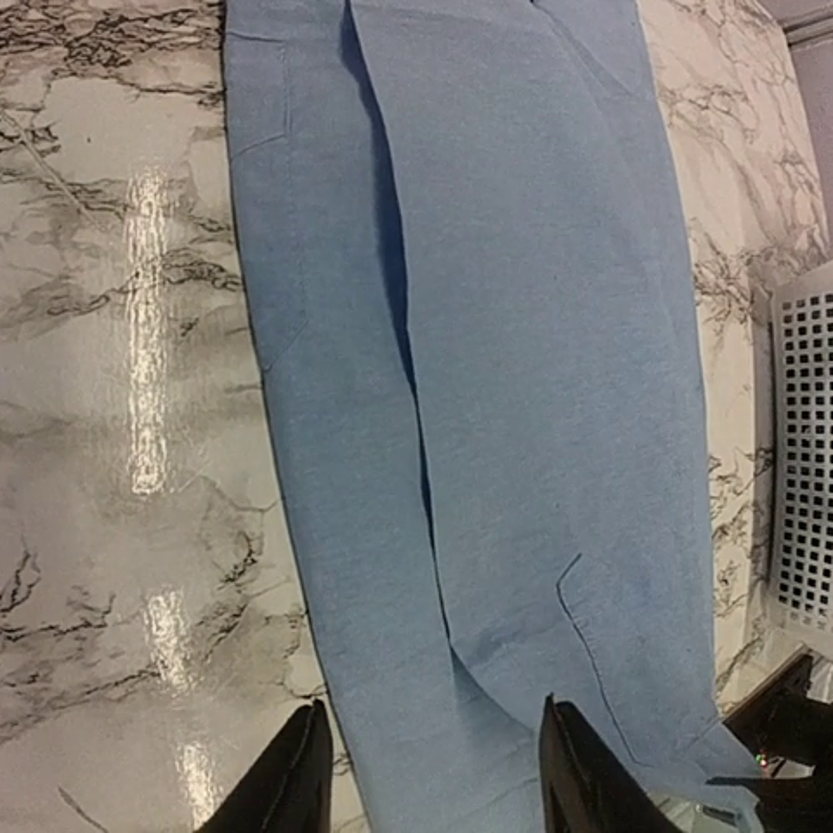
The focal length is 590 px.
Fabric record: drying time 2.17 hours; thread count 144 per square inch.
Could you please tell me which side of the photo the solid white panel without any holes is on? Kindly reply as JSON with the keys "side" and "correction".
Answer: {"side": "right", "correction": "The white panel is not solid; it has a grid of small square holes."}
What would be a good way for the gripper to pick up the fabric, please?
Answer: Pinch a loose edge gently.
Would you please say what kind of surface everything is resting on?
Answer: A glossy, marble-patterned surface.
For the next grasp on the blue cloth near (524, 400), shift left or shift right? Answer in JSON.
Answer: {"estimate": "right"}
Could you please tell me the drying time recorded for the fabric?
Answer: 2.17 hours
